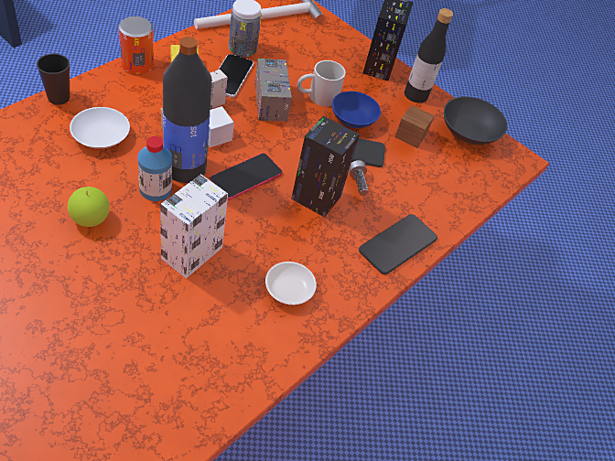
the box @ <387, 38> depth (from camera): 1.59 metres
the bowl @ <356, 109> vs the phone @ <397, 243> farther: The bowl
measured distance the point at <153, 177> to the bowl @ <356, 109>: 0.54 metres
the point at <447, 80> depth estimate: 2.80 metres
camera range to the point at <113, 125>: 1.43 metres
